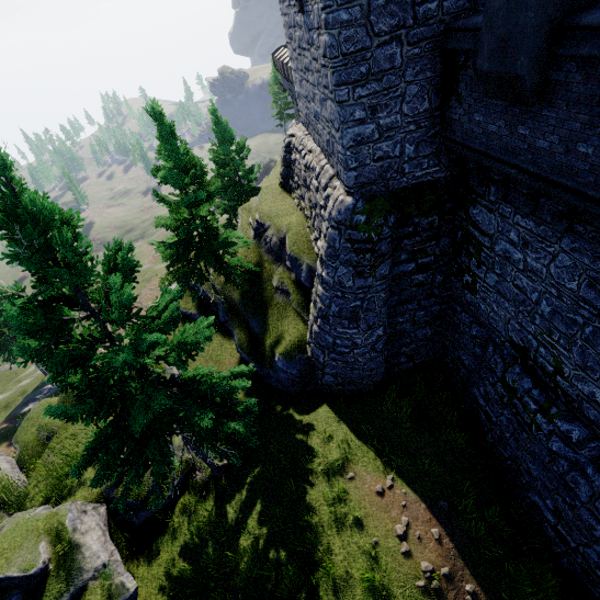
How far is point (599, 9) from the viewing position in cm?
610

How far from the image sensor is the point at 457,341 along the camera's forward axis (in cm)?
1406

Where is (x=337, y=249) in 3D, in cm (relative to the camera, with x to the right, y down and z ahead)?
(123, -171, 1203)

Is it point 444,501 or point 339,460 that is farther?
point 339,460

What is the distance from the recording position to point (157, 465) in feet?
26.7

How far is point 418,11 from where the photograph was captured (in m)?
8.81

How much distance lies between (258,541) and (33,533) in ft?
25.0

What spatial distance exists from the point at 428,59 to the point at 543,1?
3.74 meters

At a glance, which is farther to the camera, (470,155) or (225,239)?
(225,239)

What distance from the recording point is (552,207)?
8.32 m

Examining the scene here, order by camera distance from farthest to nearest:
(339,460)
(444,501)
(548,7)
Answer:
(339,460) → (444,501) → (548,7)

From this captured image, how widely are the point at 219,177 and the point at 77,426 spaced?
2326 cm

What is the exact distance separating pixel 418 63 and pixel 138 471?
12.6 m

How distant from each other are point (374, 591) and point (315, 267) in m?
10.7

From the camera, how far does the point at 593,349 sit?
27.8ft

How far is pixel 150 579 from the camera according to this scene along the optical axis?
11.5m

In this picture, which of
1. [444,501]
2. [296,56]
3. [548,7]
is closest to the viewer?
[548,7]

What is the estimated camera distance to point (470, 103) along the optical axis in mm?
9055

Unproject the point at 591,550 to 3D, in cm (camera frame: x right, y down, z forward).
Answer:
(744, 642, 939)

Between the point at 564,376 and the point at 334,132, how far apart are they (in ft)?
31.3

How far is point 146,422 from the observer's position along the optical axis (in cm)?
740

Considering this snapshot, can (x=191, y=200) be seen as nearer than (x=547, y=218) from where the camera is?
No

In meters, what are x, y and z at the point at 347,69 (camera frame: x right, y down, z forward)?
(1.20, -6.02, 9.31)
